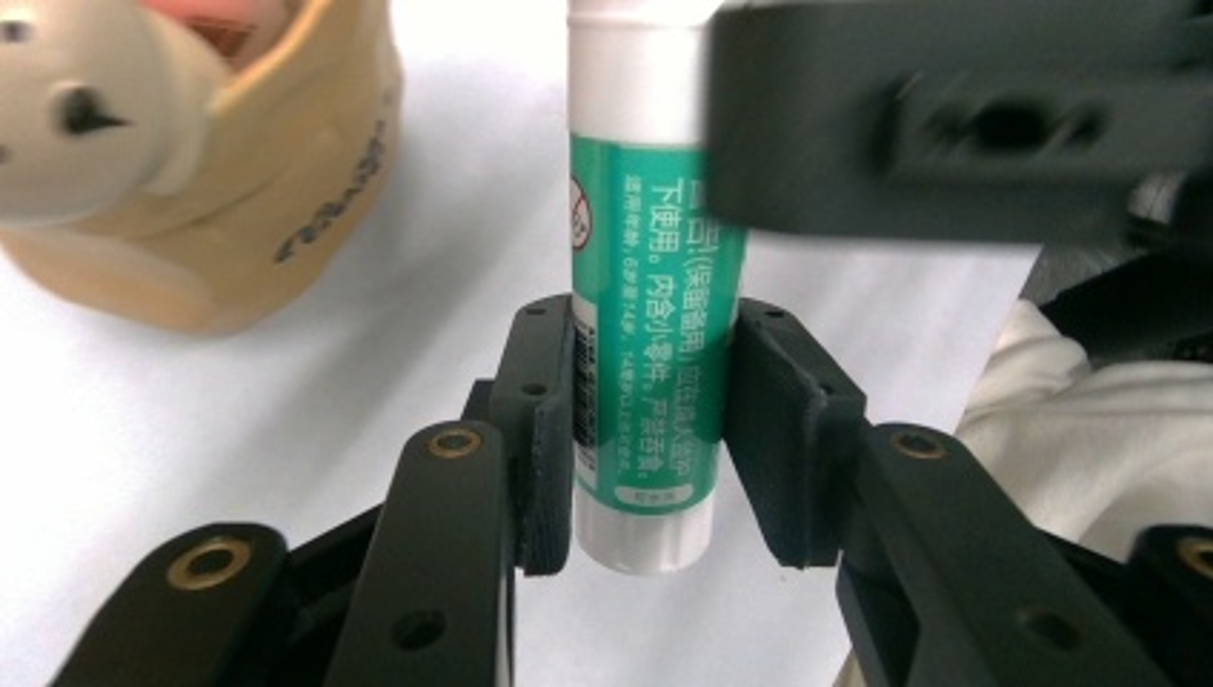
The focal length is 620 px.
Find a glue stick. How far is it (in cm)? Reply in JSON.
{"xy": [659, 256], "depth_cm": 7.6}
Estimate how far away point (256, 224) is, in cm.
10.1
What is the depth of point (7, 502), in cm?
12.6
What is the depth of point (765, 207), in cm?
6.5
